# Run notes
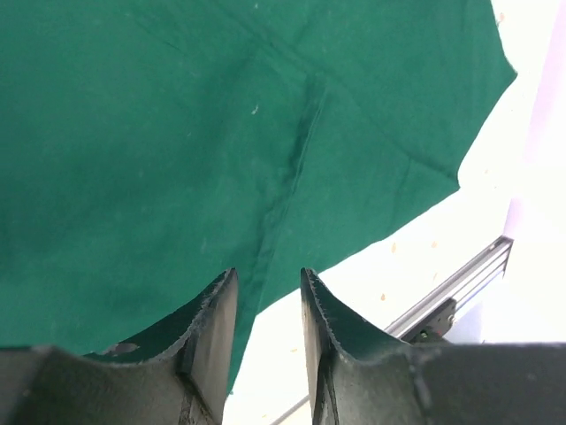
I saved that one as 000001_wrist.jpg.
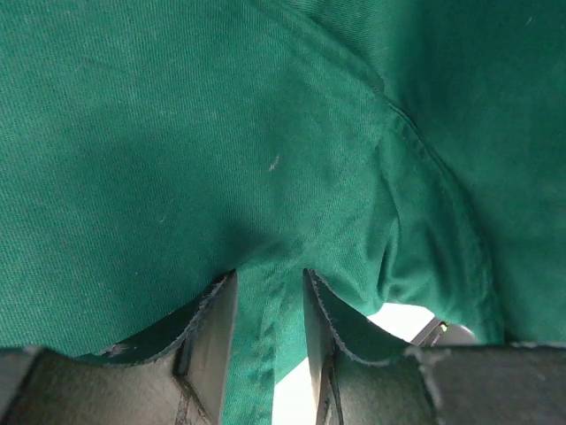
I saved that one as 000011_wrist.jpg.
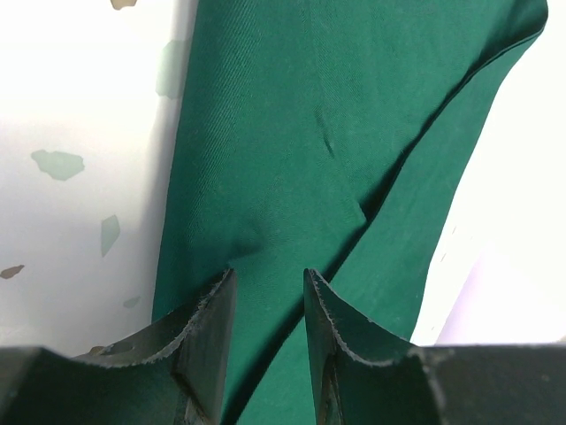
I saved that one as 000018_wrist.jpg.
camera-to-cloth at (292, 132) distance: 0.136 meters.
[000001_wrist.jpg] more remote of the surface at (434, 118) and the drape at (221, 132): The surface at (434, 118).
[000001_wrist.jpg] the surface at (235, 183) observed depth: 0.247 meters.
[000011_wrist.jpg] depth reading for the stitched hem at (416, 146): 0.177 meters.
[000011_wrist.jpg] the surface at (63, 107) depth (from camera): 0.097 meters.
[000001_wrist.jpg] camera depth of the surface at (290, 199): 0.283 meters.
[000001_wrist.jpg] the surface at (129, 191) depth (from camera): 0.205 meters.
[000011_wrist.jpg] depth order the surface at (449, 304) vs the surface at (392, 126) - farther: The surface at (449, 304).
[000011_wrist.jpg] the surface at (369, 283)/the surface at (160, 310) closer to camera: The surface at (160, 310).
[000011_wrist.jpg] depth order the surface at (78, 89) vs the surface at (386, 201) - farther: The surface at (386, 201).
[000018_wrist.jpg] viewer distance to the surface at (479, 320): 0.740 meters.
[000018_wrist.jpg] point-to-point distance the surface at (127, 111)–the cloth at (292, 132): 0.063 meters.
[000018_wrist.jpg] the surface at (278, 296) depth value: 0.178 meters.
